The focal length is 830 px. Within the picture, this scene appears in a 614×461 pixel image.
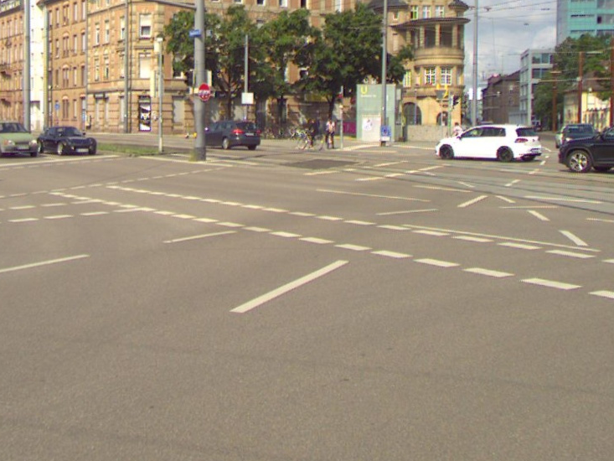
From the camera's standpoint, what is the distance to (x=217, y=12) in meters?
75.5

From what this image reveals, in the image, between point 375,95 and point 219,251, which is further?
point 375,95

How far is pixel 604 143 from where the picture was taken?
27812 mm

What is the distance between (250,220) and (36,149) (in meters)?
23.4

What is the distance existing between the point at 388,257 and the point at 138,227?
401cm

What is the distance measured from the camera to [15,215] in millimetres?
13399

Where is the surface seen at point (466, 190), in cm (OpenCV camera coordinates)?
(333, -87, 1916)

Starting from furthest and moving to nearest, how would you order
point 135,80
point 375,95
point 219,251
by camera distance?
point 135,80 > point 375,95 > point 219,251

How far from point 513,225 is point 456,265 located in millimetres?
4089

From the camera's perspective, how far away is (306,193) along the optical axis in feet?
58.0

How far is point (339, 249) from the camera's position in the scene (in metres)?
10.2

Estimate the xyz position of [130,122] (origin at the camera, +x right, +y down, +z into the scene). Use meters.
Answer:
(-15.72, -9.14, 72.87)

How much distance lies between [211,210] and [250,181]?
652 centimetres

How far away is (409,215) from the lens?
1400 centimetres

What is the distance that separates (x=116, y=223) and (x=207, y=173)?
34.9ft

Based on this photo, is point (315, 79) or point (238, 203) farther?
point (315, 79)

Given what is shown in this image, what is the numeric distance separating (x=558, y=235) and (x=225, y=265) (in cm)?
509

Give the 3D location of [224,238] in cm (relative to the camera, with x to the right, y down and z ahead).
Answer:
(-109, 11, 1094)

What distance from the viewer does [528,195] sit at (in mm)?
18625

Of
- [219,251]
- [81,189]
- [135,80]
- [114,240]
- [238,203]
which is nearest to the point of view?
[219,251]

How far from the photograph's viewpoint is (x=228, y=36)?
6377 centimetres

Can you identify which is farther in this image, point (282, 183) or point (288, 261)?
point (282, 183)

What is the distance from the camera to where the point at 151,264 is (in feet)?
28.8
